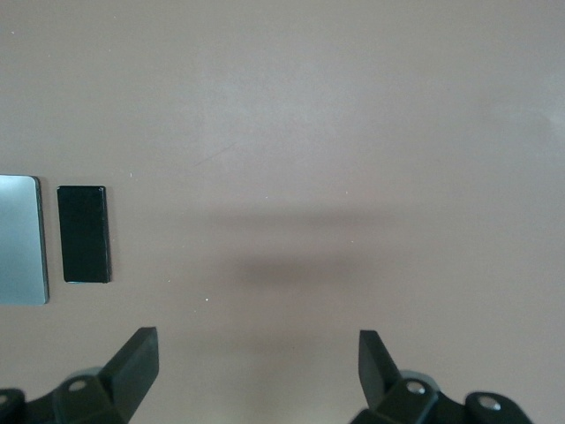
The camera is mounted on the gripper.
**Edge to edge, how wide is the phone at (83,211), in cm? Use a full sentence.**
The phone at (83,211) has a width of 7.6 cm.

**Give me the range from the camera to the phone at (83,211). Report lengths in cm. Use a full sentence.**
The range from the camera to the phone at (83,211) is 53.5 cm.

